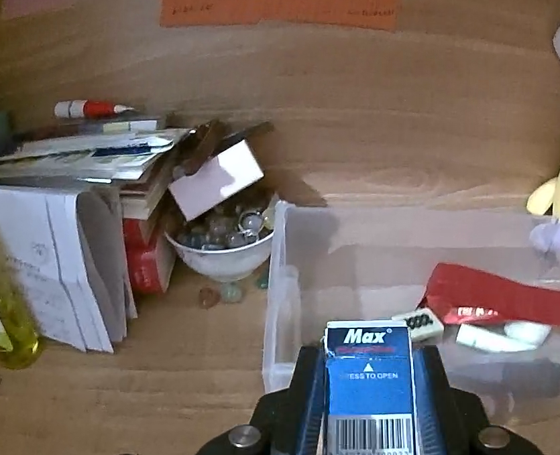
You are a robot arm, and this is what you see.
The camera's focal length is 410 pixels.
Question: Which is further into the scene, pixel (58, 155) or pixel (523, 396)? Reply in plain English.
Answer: Between pixel (523, 396) and pixel (58, 155), the one that lies farther from the camera is pixel (58, 155).

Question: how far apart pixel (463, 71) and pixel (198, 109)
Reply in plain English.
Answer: The real-world distance between pixel (463, 71) and pixel (198, 109) is approximately 251 mm.

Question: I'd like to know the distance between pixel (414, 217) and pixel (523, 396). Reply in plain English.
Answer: As the crow flies, pixel (414, 217) to pixel (523, 396) is 163 mm.

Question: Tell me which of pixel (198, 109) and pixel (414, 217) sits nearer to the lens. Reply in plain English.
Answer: Measured from the camera, the closer of pixel (198, 109) and pixel (414, 217) is pixel (414, 217).

